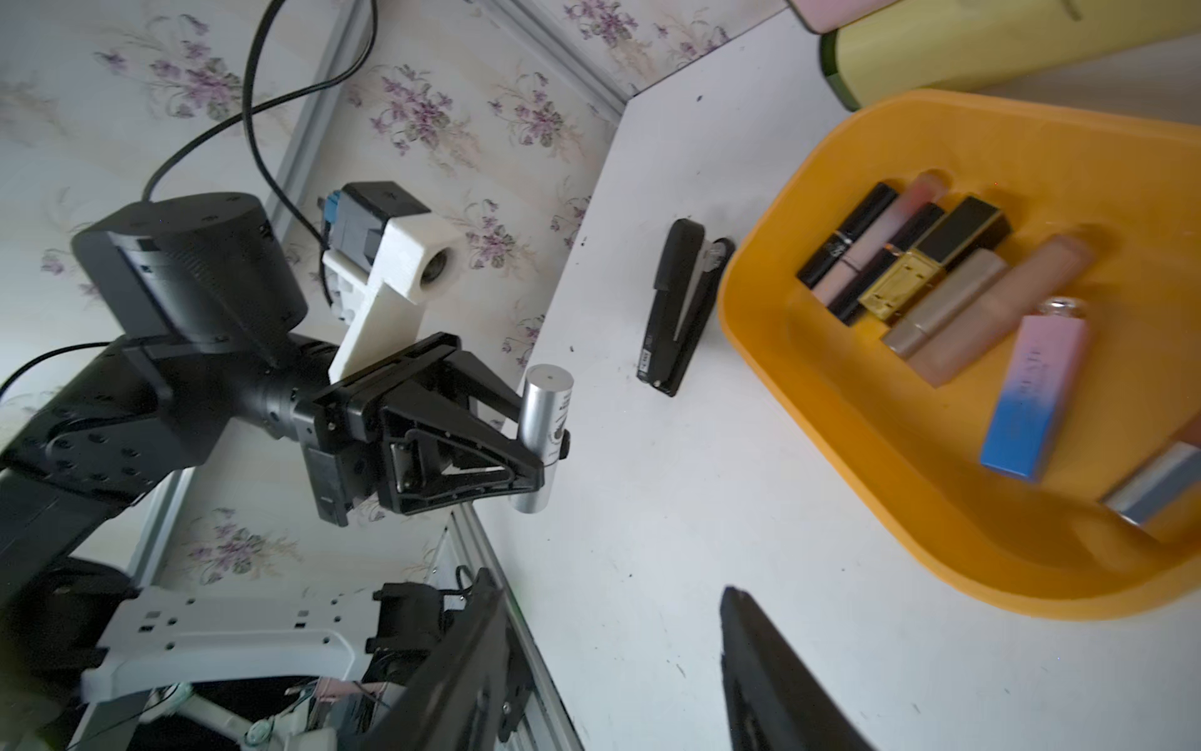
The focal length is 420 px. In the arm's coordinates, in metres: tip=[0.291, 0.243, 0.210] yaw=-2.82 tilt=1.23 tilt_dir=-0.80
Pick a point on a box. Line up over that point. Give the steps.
Box: pixel (845, 417)
Going straight down, the gripper lands at: (936, 636)
Offset right in the picture ~ -0.005 m
Offset up in the picture ~ 0.108 m
Picture right, in the arm's axes = (cos(yaw), sin(yaw)) = (cos(-2.82), sin(-2.82)) = (-0.949, -0.316)
Picture up, in the arm's axes = (-sin(yaw), cos(yaw)) = (0.316, -0.949)
Move = offset right * picture right + offset up * picture up = -0.005 * (-0.949, -0.316) + 0.108 * (0.316, -0.949) = (0.039, -0.101) m
Goal = tip + move = (0.291, 0.243) + (0.039, -0.101) = (0.330, 0.142) m
Length of the move = sqrt(0.039**2 + (-0.101)**2) = 0.108 m
Lined up already (within 0.02 m)? 0.108 >= 0.02, so no
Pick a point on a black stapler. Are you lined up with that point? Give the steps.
Black stapler: pixel (682, 305)
Going straight down, the gripper lands at: (936, 636)
Offset right in the picture ~ -0.108 m
Offset up in the picture ~ 0.249 m
Picture right, in the arm's axes = (cos(yaw), sin(yaw)) = (cos(-2.82), sin(-2.82)) = (-0.949, -0.316)
Picture up, in the arm's axes = (-sin(yaw), cos(yaw)) = (0.316, -0.949)
Move = offset right * picture right + offset up * picture up = -0.108 * (-0.949, -0.316) + 0.249 * (0.316, -0.949) = (0.181, -0.202) m
Goal = tip + move = (0.291, 0.243) + (0.181, -0.202) = (0.472, 0.041) m
Length of the move = sqrt(0.181**2 + (-0.202)**2) = 0.271 m
Lined up (within 0.02 m)? 0.271 >= 0.02, so no
